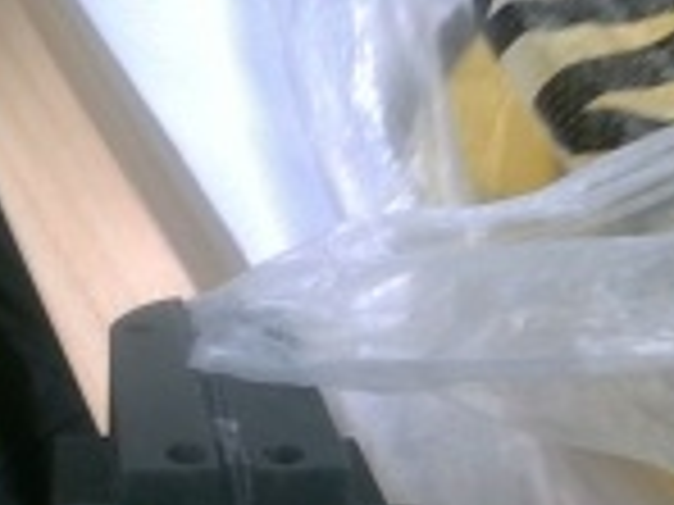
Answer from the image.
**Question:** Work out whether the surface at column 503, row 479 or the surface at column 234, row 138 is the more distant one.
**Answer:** The surface at column 234, row 138.

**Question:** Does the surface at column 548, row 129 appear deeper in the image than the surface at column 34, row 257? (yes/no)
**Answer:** No.

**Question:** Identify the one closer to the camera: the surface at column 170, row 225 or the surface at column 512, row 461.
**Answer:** The surface at column 512, row 461.

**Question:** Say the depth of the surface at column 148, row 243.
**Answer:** 17.5 centimeters.

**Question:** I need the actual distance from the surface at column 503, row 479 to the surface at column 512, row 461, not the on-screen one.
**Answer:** 0.2 centimeters.

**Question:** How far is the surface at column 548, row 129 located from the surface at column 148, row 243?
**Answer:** 9.0 centimeters.

